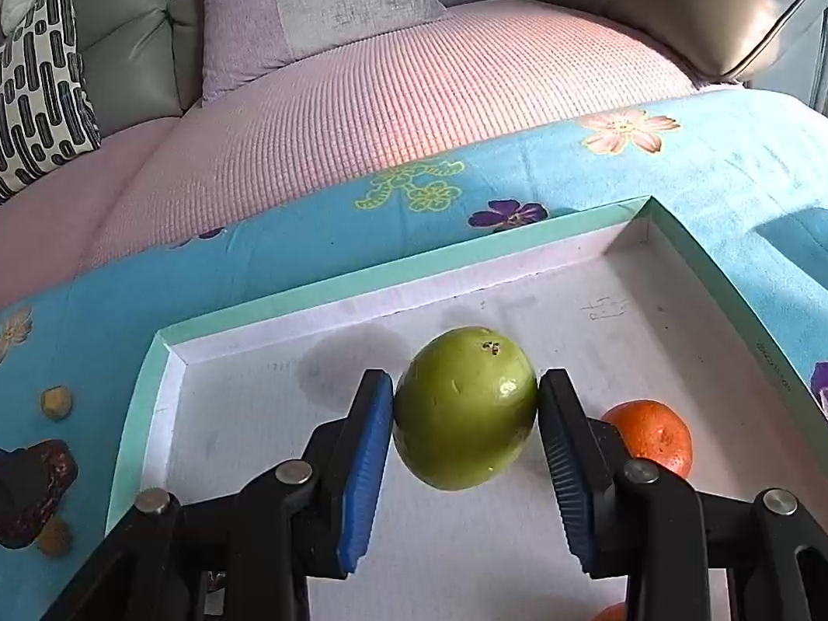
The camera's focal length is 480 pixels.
In image pixels, stepping by dx = x of the orange at (655, 432) minus x of the smooth green round fruit at (464, 400) moves you which way, left or right?

right

If the orange at (655, 432) were pushed straight away from the smooth green round fruit at (464, 400), which way would it move from the camera's view, left or right?

right

